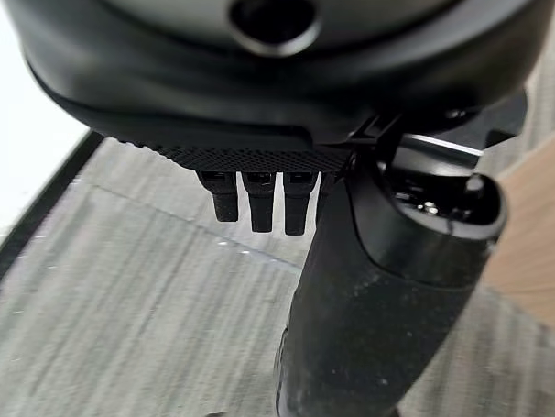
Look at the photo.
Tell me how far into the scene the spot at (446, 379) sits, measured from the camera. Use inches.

16.9 inches.

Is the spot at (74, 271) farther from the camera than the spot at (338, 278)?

Yep.

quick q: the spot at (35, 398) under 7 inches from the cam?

Nope.

